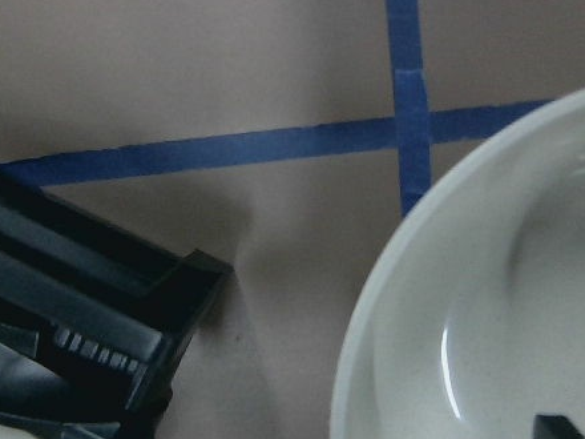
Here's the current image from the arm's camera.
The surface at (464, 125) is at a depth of 18.9 cm.
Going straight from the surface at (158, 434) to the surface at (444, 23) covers 16.1 cm.
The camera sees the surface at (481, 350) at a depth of 19.5 cm.
